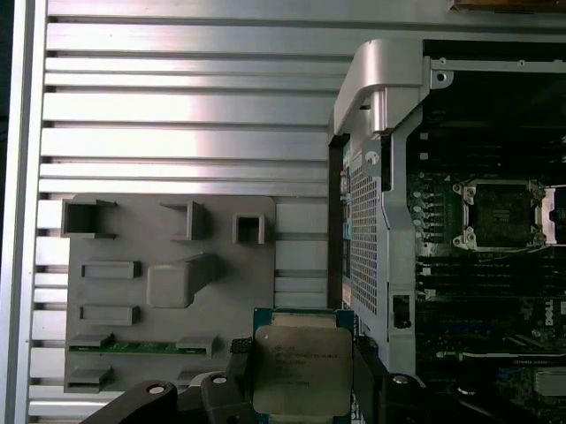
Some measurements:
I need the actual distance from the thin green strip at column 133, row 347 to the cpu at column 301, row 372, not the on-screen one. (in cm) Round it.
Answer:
26cm
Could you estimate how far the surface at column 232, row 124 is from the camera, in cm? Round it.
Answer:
39cm
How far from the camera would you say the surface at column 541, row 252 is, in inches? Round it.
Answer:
14in
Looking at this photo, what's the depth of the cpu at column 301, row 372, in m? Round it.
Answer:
0.15m
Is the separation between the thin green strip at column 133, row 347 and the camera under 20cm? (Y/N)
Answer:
N
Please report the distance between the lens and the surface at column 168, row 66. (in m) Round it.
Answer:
0.39m
